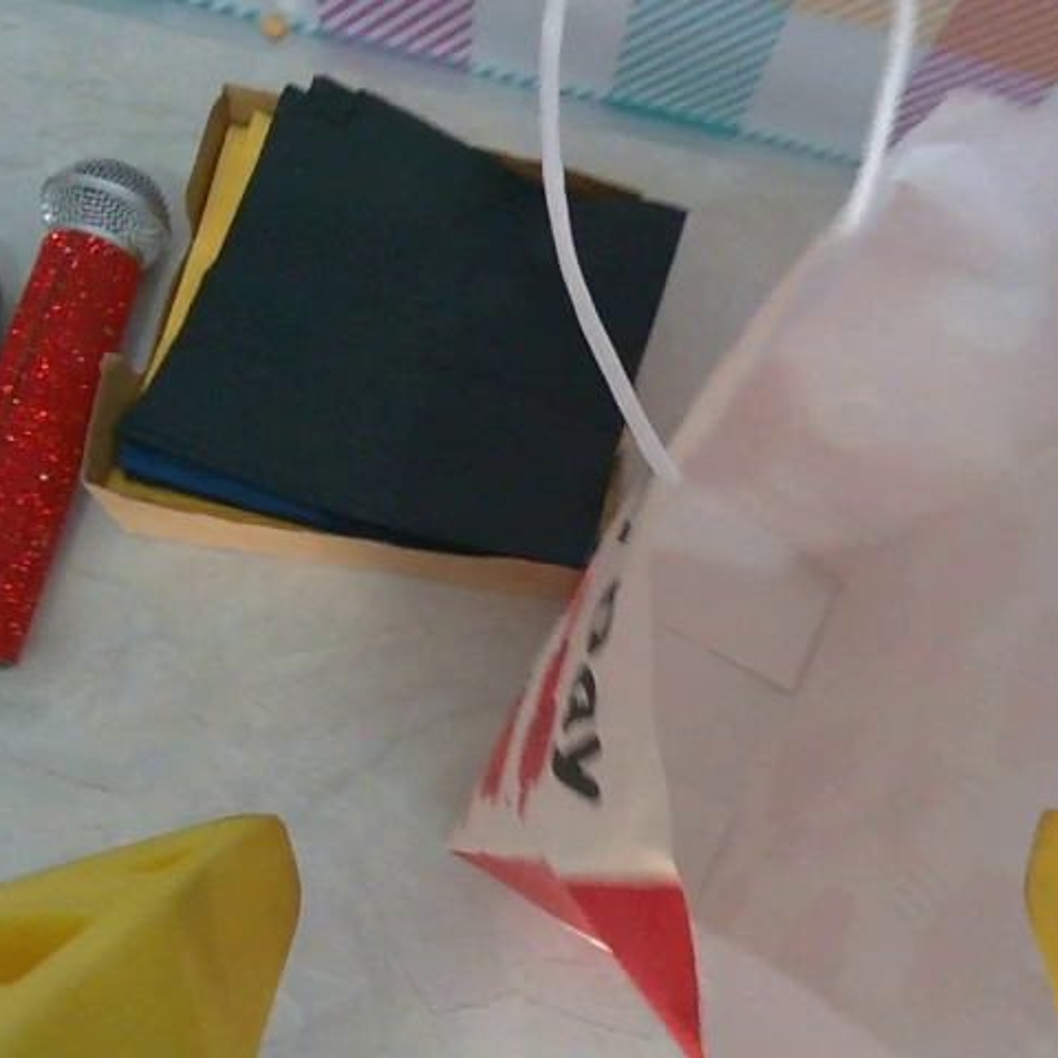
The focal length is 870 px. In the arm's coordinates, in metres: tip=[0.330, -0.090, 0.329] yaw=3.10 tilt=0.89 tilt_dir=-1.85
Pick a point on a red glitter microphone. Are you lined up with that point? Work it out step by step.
Red glitter microphone: pixel (60, 419)
Where the gripper would land if it went straight down: (546, 876)
Error right in the picture ~ -0.175 m
Error up in the picture ~ 0.176 m
Picture right, in the arm's axes = (cos(yaw), sin(yaw)) = (cos(3.10), sin(3.10)) = (-0.999, 0.042)
Picture up, in the arm's axes = (-sin(yaw), cos(yaw)) = (-0.042, -0.999)
Move = error right * picture right + error up * picture up = -0.175 * (-0.999, 0.042) + 0.176 * (-0.042, -0.999) = (0.167, -0.183) m
Target = tip + move = (0.330, -0.090) + (0.167, -0.183) = (0.497, -0.273) m
Length of the move = sqrt(0.167**2 + (-0.183)**2) = 0.248 m
Lined up (within 0.02 m)? 0.248 >= 0.02, so no
